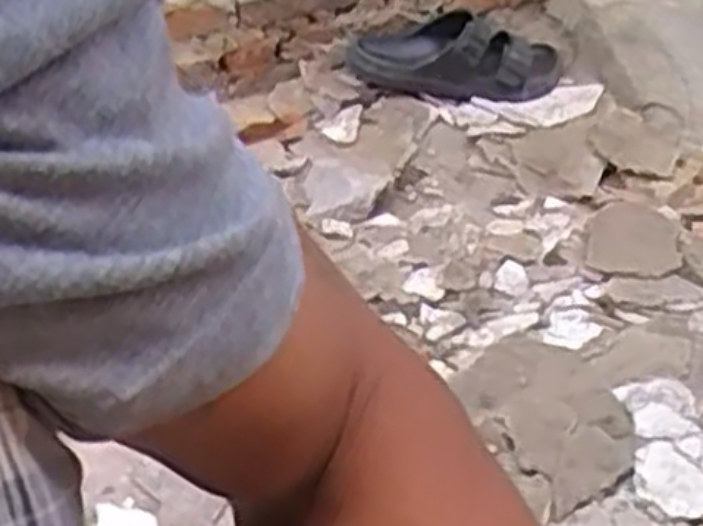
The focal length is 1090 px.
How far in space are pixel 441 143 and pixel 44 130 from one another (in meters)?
1.049

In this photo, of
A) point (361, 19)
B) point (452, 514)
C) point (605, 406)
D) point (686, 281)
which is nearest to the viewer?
point (452, 514)

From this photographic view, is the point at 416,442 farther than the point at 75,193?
Yes

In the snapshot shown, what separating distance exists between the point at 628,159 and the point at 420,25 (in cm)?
30.8

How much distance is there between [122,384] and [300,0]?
108.2 cm

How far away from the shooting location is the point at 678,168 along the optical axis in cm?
113.1

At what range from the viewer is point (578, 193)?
1.116 m

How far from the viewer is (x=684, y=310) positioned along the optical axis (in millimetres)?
905

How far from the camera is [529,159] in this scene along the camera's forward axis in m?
1.172

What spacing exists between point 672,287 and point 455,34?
481mm

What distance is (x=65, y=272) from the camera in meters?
0.207

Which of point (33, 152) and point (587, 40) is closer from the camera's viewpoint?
point (33, 152)

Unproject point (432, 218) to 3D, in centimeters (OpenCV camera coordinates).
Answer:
(8.2, -4.6, 110.9)

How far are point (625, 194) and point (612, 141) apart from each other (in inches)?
3.00

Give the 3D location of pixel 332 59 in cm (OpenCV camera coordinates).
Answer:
(-2.2, -23.5, 125.6)

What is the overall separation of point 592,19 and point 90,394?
1151 millimetres

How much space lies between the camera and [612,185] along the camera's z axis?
3.761 ft

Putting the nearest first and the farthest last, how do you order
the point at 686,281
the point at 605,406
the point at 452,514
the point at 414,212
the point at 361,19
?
the point at 452,514
the point at 605,406
the point at 686,281
the point at 414,212
the point at 361,19

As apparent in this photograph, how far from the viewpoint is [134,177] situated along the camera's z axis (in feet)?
0.715

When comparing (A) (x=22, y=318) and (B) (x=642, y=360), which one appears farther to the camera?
(B) (x=642, y=360)

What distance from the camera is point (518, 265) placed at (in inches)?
38.57

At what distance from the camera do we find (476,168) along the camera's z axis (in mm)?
1187

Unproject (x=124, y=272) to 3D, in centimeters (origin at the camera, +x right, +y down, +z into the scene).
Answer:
(-4.4, 0.2, 21.4)
